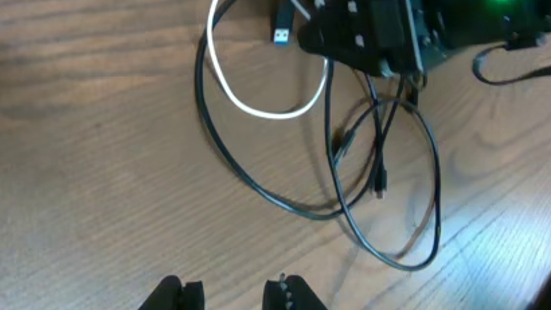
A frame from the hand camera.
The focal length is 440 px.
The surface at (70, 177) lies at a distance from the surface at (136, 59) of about 10 cm.
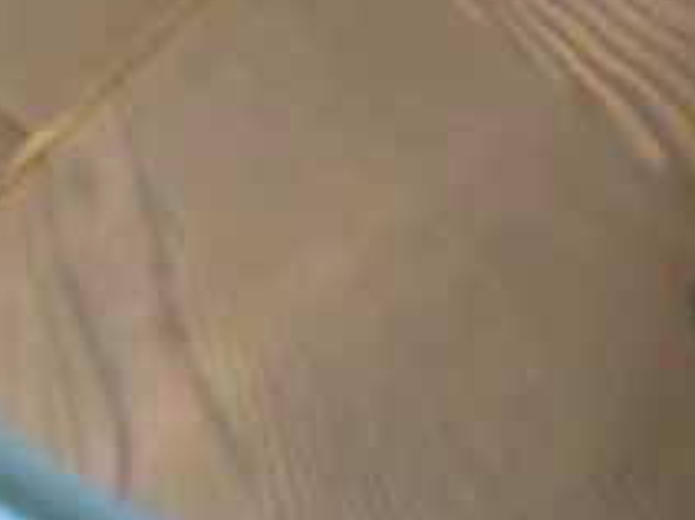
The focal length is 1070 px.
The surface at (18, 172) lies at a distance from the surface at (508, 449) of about 56 cm.
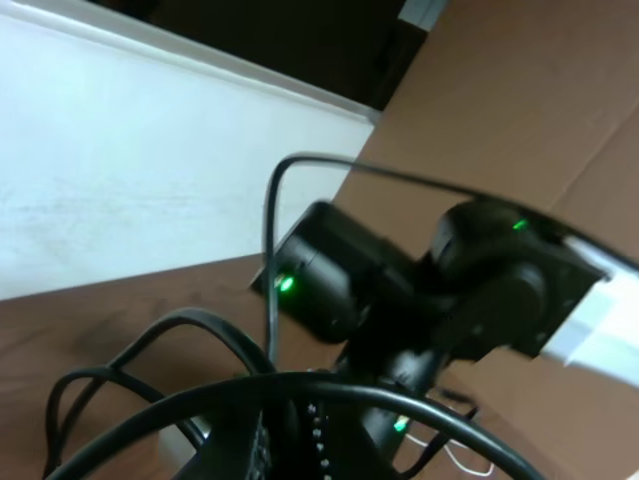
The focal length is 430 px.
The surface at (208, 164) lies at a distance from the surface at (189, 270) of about 23 cm.
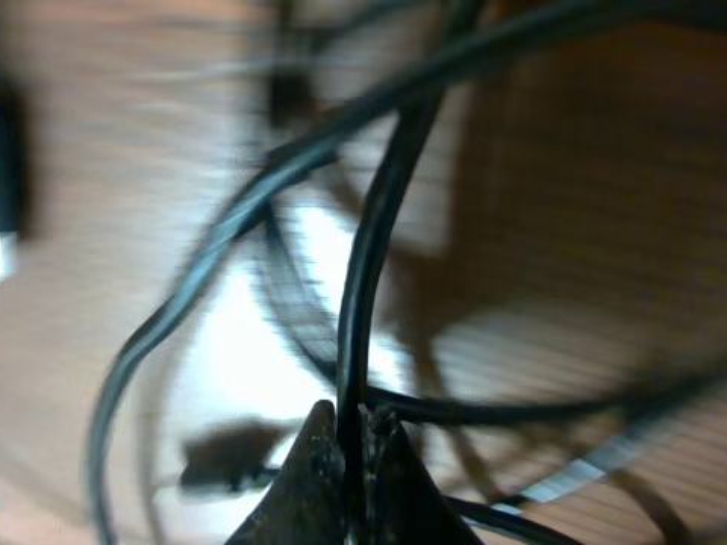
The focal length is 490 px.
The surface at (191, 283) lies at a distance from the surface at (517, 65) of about 8 cm.
